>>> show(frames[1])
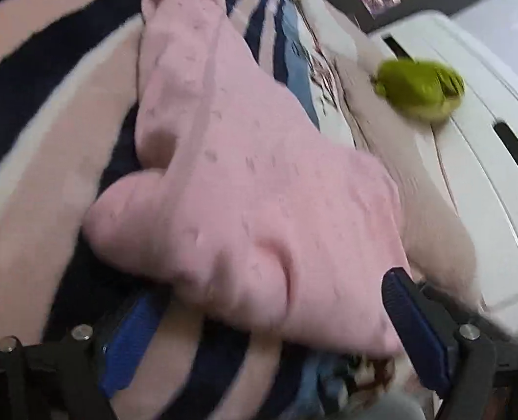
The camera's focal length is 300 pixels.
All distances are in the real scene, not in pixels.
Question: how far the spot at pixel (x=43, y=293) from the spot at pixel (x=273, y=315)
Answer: 3.4 inches

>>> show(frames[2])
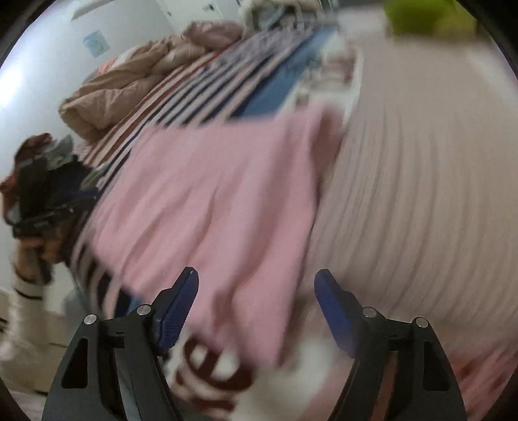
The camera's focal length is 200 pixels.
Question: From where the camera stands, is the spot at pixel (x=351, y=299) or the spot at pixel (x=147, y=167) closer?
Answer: the spot at pixel (x=351, y=299)

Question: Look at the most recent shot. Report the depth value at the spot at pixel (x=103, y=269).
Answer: 9.6 inches

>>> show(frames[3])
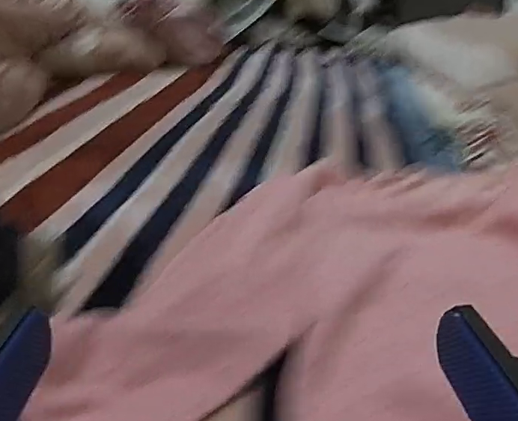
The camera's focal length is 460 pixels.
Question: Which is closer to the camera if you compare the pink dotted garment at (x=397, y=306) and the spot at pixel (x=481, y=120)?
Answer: the pink dotted garment at (x=397, y=306)

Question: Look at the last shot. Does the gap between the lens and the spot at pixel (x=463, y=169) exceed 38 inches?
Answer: no

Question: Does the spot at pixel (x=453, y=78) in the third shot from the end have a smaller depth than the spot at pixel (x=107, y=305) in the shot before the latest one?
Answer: no

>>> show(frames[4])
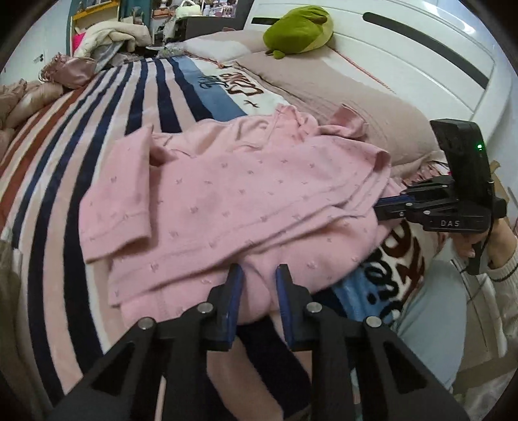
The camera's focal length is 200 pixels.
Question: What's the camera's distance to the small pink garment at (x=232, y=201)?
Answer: 5.6 inches

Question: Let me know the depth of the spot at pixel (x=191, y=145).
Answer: 9.4 inches

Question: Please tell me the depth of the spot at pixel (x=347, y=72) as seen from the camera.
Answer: 18.8 inches

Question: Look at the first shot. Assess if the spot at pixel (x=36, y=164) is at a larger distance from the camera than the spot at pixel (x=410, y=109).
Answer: no

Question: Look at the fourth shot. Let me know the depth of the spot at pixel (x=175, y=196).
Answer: 5.2 inches

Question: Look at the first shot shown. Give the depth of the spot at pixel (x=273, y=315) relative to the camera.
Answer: 4.6 inches

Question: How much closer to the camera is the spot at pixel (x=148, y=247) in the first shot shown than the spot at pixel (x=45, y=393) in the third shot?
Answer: 5.9 inches

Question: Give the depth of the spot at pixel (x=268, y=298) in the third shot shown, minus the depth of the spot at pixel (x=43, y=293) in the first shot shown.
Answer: 9.8 inches

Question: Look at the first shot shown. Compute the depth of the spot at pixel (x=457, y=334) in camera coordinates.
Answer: 2.6 inches

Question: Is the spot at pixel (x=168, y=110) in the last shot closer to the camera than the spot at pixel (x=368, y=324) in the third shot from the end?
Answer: no

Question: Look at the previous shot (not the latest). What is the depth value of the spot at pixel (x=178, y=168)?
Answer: 22.6 inches

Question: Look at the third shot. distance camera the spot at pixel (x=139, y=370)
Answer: 10.7 inches

